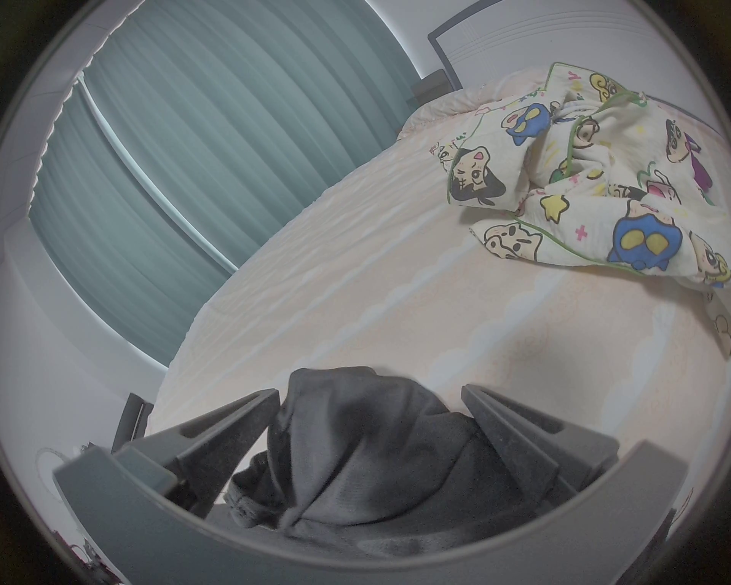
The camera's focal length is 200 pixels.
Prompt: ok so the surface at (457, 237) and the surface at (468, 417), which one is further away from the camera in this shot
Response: The surface at (457, 237)

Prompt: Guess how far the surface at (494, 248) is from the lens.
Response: 0.133 m

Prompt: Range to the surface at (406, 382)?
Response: 0.105 m

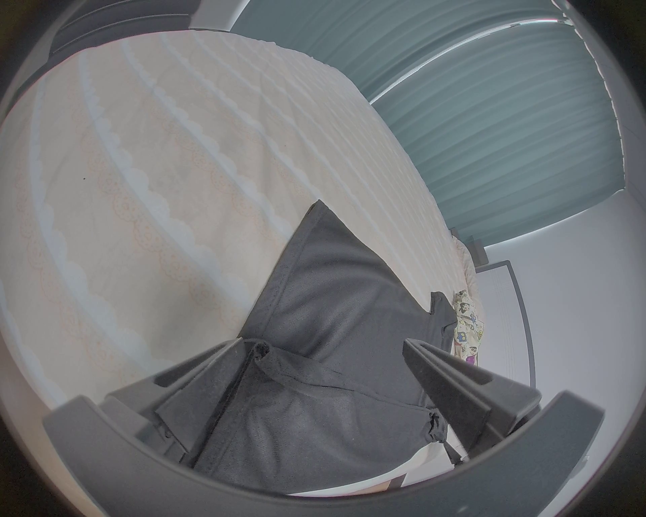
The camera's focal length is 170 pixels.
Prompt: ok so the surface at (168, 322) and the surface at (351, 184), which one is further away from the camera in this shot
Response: The surface at (351, 184)

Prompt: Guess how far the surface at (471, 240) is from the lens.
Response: 1.569 m

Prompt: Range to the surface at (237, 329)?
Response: 0.117 m

